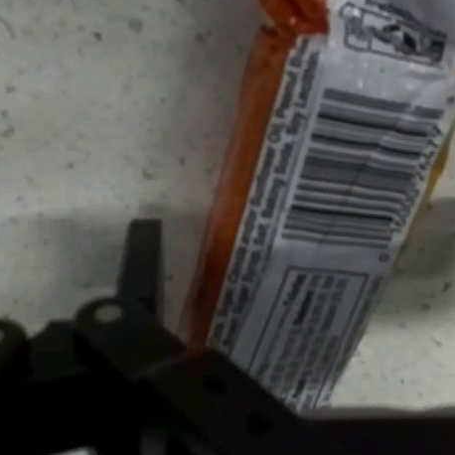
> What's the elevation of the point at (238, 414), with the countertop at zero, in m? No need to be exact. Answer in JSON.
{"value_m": 0.08}
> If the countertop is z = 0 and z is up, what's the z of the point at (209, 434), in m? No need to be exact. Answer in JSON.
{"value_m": 0.09}
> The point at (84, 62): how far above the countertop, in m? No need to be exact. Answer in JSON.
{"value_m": 0.00}
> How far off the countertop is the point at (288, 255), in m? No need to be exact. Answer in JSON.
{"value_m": 0.03}
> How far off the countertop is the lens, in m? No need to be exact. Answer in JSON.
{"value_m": 0.15}
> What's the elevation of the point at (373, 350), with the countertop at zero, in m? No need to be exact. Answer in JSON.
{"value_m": 0.00}
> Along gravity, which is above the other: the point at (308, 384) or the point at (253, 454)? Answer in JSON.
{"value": "point at (253, 454)"}
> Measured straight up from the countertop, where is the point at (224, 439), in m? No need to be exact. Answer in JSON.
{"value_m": 0.09}
